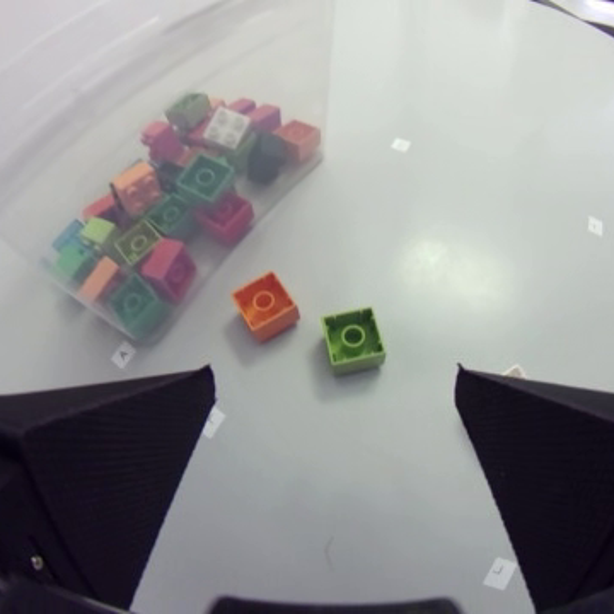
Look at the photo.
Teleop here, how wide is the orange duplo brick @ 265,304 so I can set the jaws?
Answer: 3.2 centimetres or so.
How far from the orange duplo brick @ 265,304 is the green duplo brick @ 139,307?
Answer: 8.1 centimetres or so.
